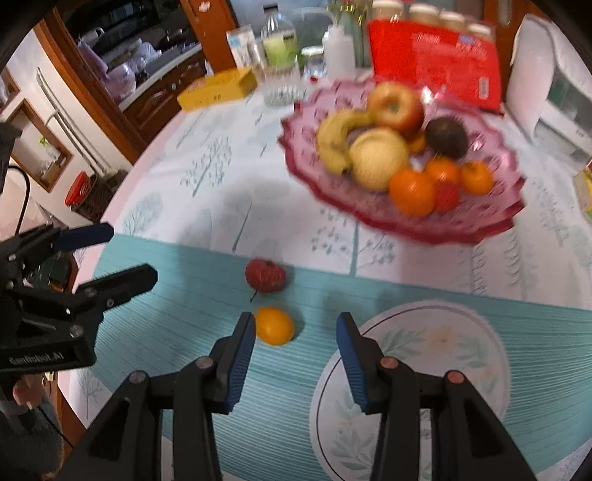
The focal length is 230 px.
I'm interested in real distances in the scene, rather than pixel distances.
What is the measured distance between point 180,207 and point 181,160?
122mm

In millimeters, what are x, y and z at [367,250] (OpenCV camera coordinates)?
(70, 9, 221)

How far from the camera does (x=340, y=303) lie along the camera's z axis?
0.663 ft

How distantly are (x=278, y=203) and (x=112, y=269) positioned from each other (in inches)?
11.06

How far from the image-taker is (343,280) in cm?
21.2

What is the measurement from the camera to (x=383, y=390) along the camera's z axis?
63 mm

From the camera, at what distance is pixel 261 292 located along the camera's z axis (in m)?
0.221

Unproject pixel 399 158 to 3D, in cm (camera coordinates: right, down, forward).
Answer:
(9.9, -8.0, 19.9)

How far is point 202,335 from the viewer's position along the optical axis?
0.210 metres

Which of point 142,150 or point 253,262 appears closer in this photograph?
point 253,262

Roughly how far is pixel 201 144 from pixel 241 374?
0.399m

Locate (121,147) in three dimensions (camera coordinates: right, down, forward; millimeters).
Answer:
(-908, -510, 896)

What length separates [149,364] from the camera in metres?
0.201

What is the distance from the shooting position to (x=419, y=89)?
25.0 cm

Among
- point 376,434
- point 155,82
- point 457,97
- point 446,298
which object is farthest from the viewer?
point 155,82

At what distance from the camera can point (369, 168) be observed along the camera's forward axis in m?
0.206

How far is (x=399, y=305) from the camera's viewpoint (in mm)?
190

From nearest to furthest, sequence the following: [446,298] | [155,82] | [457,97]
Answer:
[446,298]
[457,97]
[155,82]

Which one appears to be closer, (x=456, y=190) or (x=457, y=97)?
(x=456, y=190)

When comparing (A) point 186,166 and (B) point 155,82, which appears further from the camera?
(B) point 155,82

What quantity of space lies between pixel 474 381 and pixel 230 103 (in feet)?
1.997

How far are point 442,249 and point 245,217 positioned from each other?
0.221 meters

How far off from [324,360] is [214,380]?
136mm
